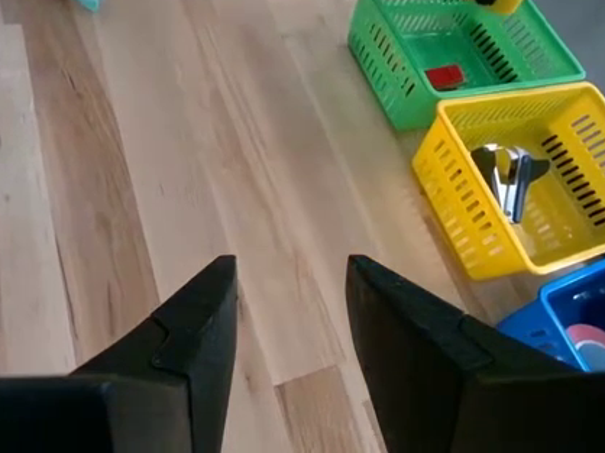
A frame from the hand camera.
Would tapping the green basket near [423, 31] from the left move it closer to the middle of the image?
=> no
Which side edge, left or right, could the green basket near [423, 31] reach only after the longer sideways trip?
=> left
